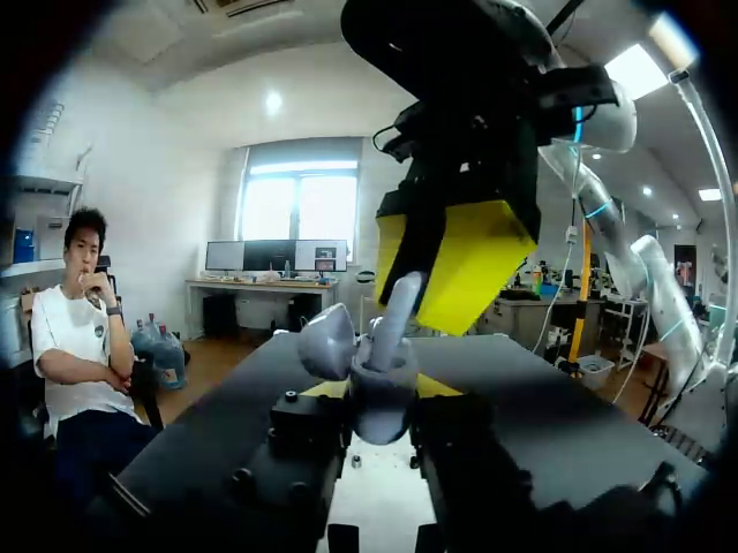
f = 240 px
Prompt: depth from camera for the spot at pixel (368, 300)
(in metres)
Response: 2.357 metres

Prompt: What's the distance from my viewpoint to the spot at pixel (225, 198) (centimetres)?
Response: 264.2 centimetres

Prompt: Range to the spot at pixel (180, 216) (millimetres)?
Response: 1907 millimetres

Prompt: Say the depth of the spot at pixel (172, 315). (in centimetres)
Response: 186.1 centimetres

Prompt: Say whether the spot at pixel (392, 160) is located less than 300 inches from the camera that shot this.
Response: yes

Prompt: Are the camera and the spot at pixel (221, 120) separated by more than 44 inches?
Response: yes

